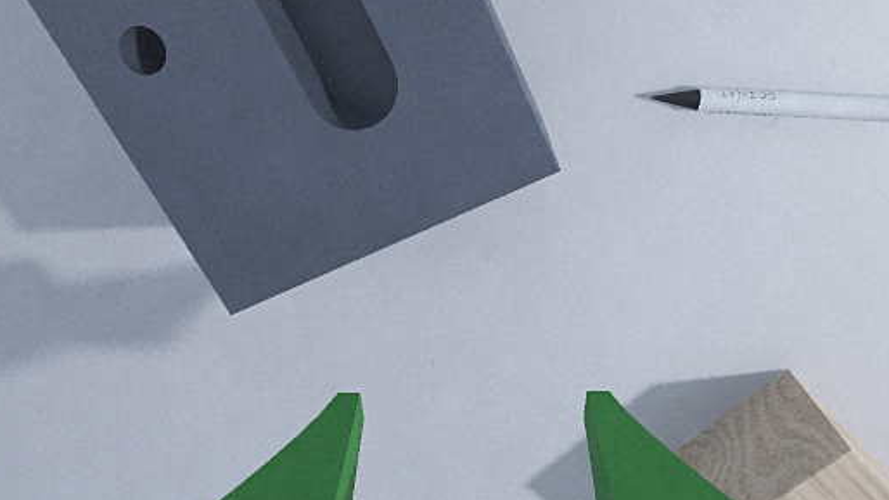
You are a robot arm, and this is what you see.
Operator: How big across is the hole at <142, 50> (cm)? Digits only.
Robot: 1.1
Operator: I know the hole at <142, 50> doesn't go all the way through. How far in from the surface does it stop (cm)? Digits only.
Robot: 1.3
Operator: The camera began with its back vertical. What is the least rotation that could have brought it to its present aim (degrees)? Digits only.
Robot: 68
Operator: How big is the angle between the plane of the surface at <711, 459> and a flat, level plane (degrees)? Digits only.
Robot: 90
